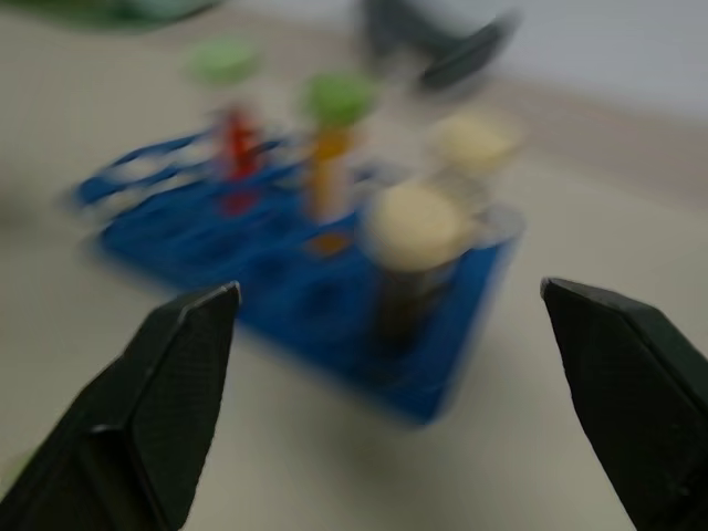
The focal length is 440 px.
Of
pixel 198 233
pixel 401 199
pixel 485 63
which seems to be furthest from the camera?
pixel 485 63

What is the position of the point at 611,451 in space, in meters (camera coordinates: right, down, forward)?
(0.046, 0.033, 0.075)

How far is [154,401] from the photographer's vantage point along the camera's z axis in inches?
2.43

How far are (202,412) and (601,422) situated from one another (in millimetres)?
72

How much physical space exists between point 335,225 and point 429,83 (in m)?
0.279

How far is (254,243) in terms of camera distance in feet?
0.831

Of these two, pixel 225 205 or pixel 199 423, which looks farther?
pixel 225 205

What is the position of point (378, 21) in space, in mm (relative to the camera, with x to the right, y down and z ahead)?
(38, -284, 514)

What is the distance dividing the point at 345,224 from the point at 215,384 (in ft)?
0.588

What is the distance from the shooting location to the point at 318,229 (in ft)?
0.831

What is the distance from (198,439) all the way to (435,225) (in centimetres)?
10.4

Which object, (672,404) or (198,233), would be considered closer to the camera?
(672,404)

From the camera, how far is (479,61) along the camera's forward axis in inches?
17.86

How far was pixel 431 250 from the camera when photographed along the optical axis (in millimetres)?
153

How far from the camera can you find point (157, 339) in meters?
0.068

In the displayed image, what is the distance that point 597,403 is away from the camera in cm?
7.9

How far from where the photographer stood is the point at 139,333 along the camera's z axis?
7.1 cm

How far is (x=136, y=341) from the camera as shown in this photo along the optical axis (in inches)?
2.70

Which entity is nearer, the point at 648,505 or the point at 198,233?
the point at 648,505

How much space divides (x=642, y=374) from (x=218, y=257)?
21.5cm

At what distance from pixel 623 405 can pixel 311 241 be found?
0.196 metres

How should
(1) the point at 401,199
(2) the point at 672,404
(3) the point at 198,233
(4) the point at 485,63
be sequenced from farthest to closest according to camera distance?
(4) the point at 485,63
(3) the point at 198,233
(1) the point at 401,199
(2) the point at 672,404

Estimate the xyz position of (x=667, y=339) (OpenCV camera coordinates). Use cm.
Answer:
(5.0, 1.2, 6.7)
